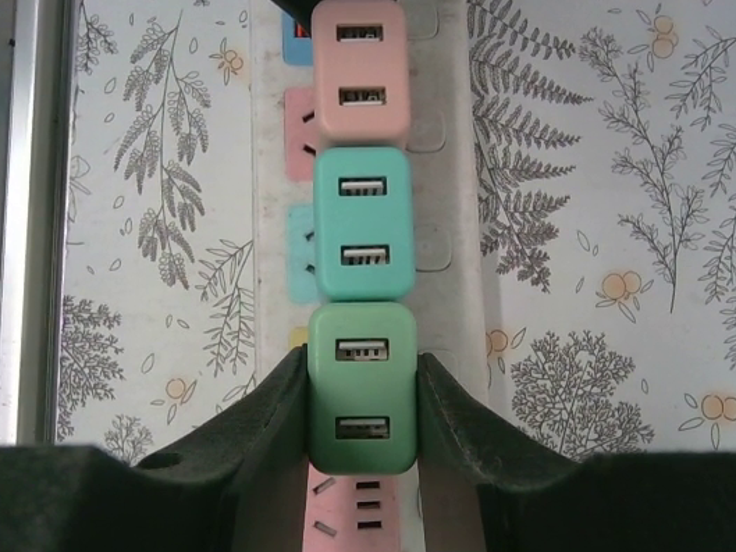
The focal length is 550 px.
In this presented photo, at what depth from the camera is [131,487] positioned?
3.9cm

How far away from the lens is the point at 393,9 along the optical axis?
0.148 meters

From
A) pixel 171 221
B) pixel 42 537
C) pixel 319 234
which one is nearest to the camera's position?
pixel 42 537

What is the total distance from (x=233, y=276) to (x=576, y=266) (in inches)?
5.37

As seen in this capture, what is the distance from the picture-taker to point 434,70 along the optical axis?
0.639ft

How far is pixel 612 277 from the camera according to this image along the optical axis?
219 mm

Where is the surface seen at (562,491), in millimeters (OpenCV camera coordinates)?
(14, 16, 40)

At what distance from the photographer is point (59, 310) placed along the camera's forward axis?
0.209 m

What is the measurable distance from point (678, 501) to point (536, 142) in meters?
0.211

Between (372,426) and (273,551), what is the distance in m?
0.053

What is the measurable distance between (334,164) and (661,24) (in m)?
0.181

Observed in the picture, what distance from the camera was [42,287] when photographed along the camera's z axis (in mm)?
211

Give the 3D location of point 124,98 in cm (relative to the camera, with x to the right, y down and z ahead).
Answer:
(-9.8, -7.1, 22.1)

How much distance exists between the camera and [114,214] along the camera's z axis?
0.703 ft

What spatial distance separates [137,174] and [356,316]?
0.437 ft

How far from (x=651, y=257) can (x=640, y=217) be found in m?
0.017

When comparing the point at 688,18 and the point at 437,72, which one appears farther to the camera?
the point at 688,18

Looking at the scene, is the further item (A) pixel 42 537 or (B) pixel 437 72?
(B) pixel 437 72

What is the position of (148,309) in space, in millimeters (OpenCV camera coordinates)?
(-85, 13, 210)

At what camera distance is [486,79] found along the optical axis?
228mm

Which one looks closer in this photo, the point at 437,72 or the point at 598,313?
the point at 437,72

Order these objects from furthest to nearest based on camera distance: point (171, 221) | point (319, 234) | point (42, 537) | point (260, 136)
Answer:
point (171, 221) → point (260, 136) → point (319, 234) → point (42, 537)

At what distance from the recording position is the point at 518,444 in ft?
0.268
